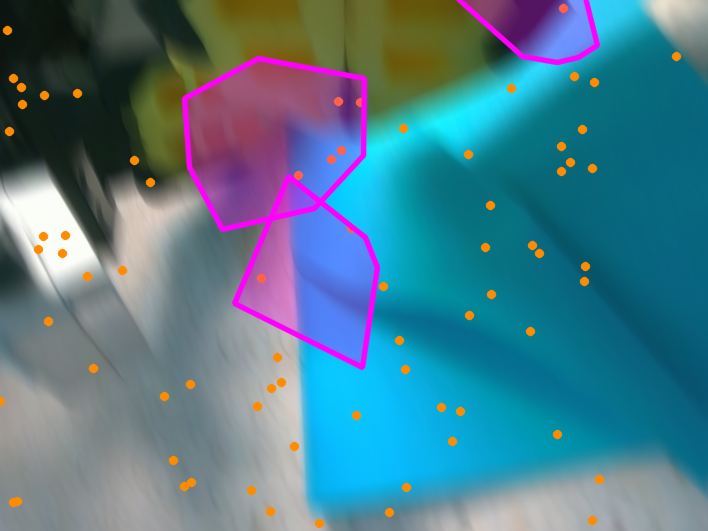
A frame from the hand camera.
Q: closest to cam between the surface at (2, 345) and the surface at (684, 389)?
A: The surface at (684, 389)
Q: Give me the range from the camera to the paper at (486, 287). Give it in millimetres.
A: 85 mm
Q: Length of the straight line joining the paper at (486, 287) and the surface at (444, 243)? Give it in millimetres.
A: 14 mm
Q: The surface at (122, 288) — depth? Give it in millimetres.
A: 231 mm
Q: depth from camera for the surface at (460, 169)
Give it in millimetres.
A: 97 mm
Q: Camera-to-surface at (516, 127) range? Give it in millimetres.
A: 92 mm
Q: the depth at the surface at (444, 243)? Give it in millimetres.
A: 94 mm
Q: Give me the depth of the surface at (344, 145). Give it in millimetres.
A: 126 mm
